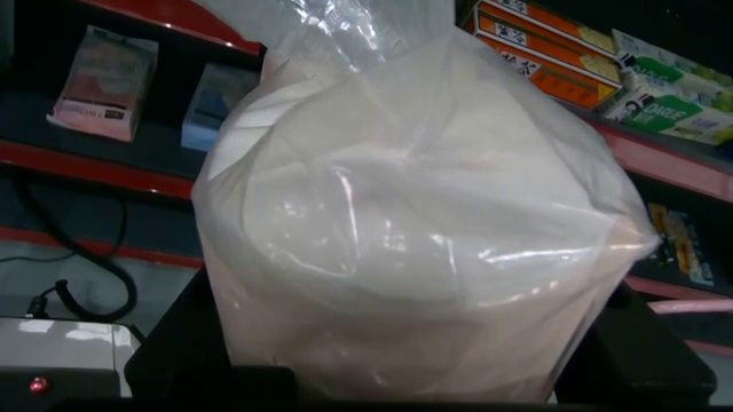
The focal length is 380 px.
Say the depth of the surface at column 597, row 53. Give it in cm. 44 centimeters
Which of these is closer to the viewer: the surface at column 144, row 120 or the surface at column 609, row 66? the surface at column 609, row 66
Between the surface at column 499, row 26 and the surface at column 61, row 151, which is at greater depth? the surface at column 61, row 151
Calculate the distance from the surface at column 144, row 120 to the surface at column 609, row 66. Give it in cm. 73 centimeters
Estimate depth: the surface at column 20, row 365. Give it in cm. 77 centimeters
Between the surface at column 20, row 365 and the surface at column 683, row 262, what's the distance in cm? 162 centimeters
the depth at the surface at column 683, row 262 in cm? 105 centimeters
